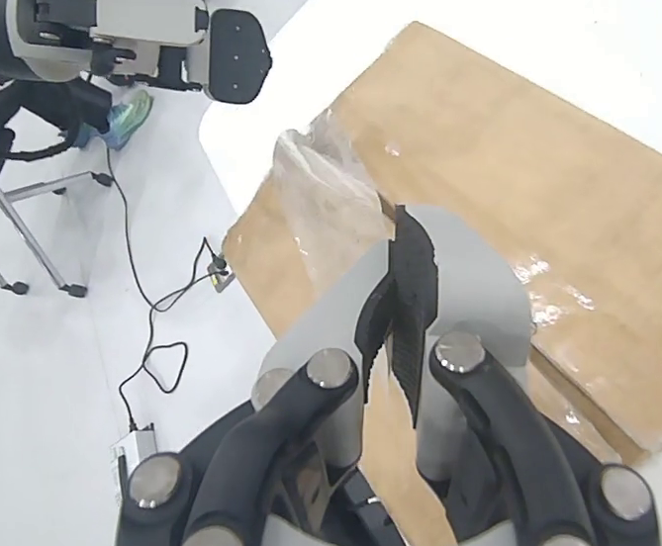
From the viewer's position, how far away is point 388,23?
0.590 m

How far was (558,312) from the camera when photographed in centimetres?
22.4

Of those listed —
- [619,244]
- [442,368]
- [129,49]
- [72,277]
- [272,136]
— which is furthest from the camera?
[72,277]

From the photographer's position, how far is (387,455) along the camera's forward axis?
0.267 meters

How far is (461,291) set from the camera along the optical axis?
9.2cm

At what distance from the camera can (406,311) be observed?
0.107 meters

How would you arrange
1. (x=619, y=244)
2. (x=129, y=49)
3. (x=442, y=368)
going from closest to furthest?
(x=442, y=368)
(x=619, y=244)
(x=129, y=49)

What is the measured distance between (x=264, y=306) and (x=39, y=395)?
5.945ft

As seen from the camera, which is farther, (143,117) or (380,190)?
(143,117)

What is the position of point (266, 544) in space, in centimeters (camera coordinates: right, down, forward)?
(-0.8, 3.5, 6.4)

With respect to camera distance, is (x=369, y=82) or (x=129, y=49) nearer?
(x=129, y=49)

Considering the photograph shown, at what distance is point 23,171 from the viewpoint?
2.348 m

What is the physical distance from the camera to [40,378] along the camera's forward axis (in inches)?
72.91

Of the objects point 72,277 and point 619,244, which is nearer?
point 619,244

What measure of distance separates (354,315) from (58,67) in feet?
0.809

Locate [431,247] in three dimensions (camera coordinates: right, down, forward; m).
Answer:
(0.021, -0.005, 0.101)

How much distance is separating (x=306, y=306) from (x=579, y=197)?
0.611ft

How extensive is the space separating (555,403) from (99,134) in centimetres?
219.7

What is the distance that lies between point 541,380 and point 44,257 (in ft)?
6.063

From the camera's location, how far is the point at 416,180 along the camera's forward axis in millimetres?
296

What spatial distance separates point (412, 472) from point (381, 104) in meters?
0.240

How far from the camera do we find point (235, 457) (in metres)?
0.073

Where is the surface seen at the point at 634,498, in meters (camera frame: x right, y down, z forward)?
(0.044, 0.034, 0.065)
